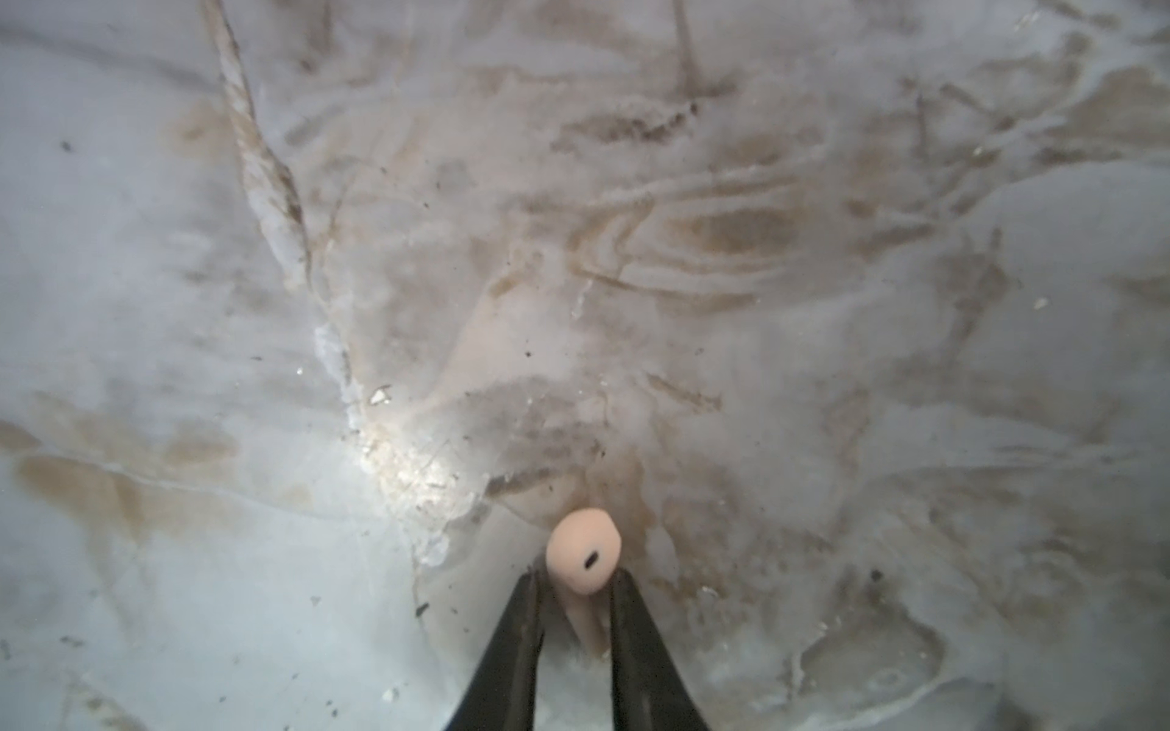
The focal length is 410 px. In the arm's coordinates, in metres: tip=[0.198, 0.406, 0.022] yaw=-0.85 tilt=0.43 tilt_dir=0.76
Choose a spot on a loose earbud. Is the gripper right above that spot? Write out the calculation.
Loose earbud: at (582, 550)
Spot straight below the gripper: (571, 595)
Gap right in the picture ≈ 0.002 m
Gap up in the picture ≈ 0.011 m
Picture right, in the arm's axes = (cos(yaw), sin(yaw)) = (cos(-0.85), sin(-0.85)) = (0.660, -0.751)
Picture up, in the arm's axes = (-sin(yaw), cos(yaw)) = (0.751, 0.660)
Move = gap right * picture right + gap up * picture up = 0.002 * (0.660, -0.751) + 0.011 * (0.751, 0.660) = (0.010, 0.006) m
New position = tip + move = (0.198, 0.406) + (0.010, 0.006) = (0.208, 0.412) m
Distance to move = sqrt(0.010^2 + 0.006^2) = 0.012 m
Lined up (within 0.02 m)? 0.012 < 0.02, so yes
